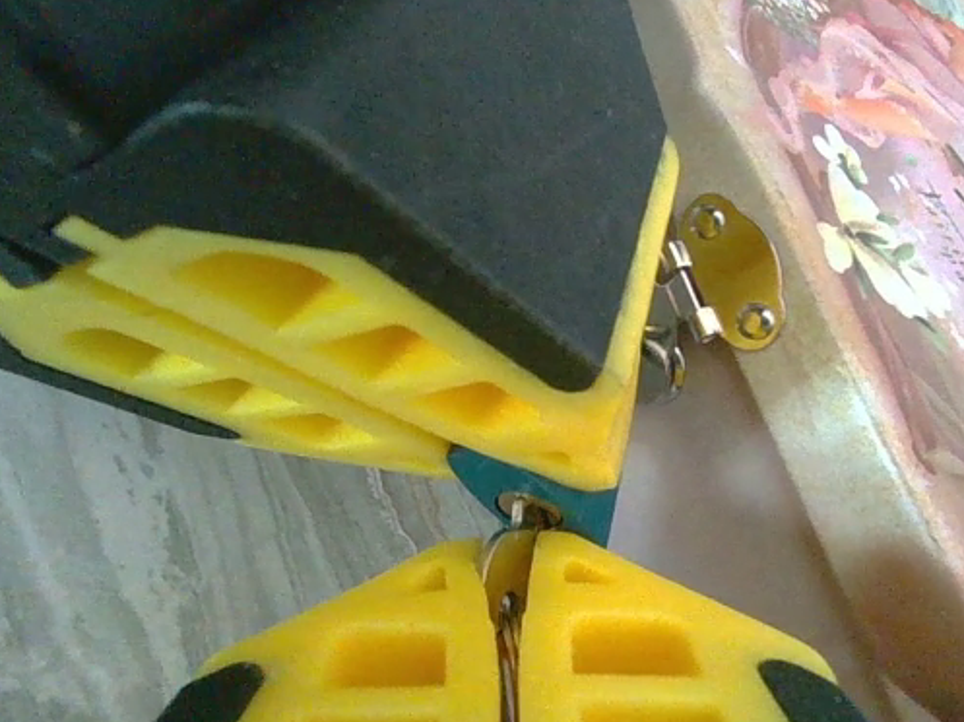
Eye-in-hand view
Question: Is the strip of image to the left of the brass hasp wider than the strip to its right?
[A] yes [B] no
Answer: A

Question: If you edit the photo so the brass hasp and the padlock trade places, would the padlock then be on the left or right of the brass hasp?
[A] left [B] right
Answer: B

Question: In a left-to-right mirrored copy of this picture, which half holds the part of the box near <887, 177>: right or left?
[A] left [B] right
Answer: A

